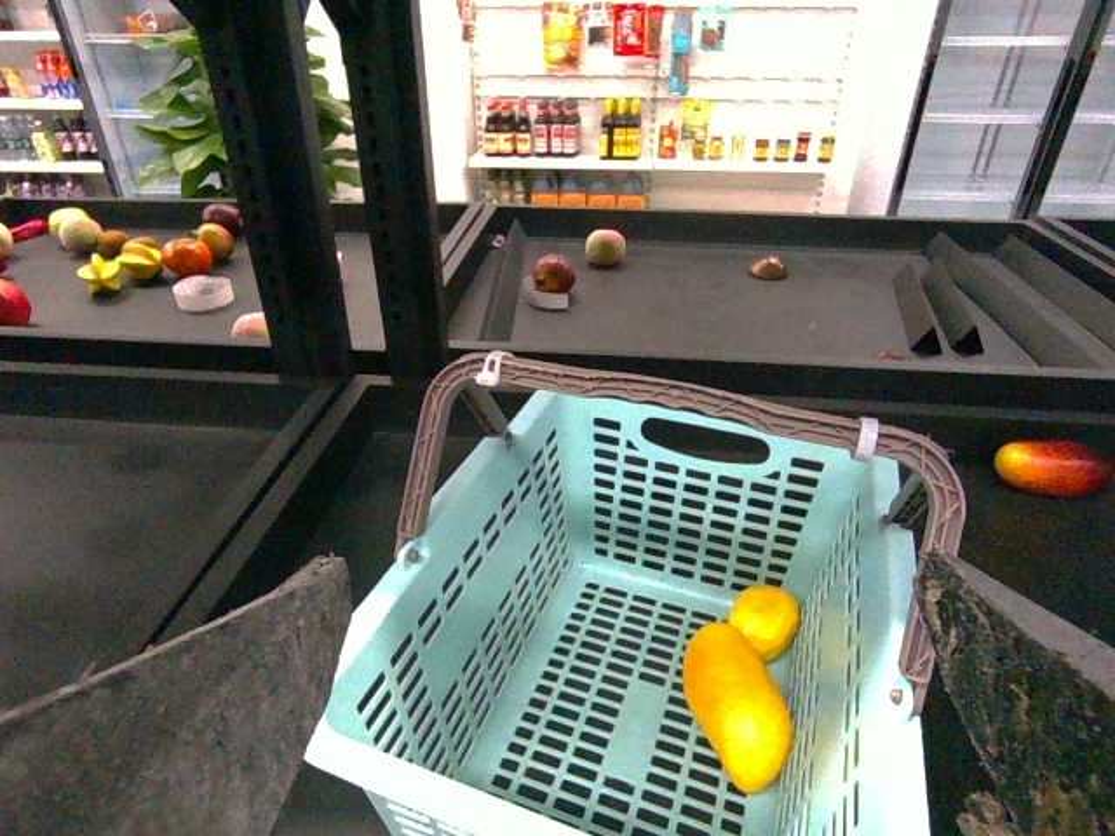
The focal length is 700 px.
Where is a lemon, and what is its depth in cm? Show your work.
Location: (765, 620)
Opposite edges: (744, 590), (791, 643)
Size in the image = √((791 − 744)² + (643 − 590)²) = 71 px
Physical size ≈ 5.6 cm
Distance = focal length × physical size / size in the image = 700 × 5.6 / 71 = 55.2 cm
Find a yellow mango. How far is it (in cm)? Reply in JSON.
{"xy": [736, 706], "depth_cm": 49.5}
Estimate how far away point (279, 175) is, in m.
0.781
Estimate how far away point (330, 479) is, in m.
0.782
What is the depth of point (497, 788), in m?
0.495
